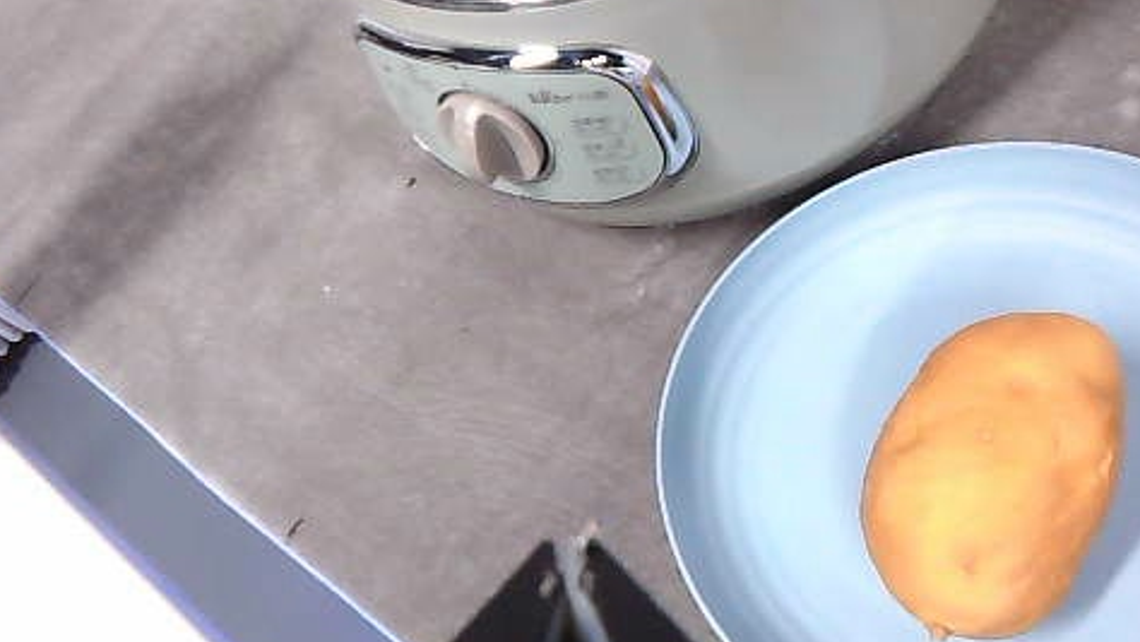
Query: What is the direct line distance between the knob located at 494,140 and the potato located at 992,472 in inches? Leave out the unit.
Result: 7.1
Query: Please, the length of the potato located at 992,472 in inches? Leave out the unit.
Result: 3.6
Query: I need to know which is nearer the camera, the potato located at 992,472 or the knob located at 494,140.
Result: potato
